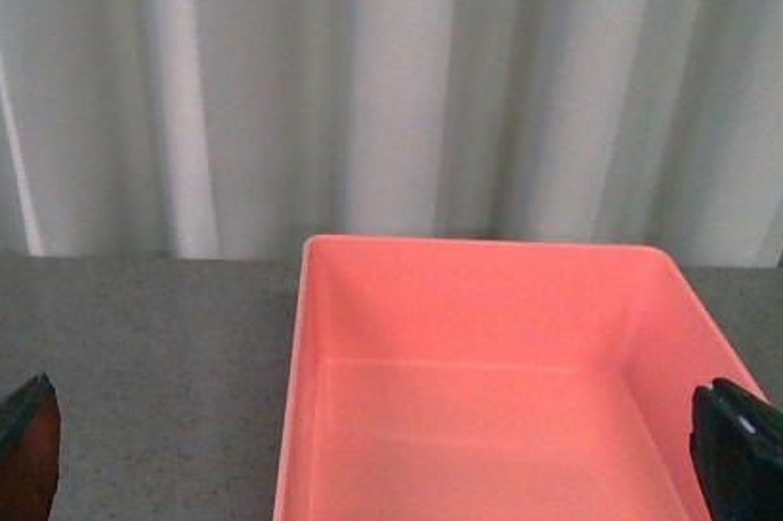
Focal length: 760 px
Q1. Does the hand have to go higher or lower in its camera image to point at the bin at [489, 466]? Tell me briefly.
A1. The gripper should go down.

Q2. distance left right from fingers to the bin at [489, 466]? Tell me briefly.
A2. Around 108 mm right.

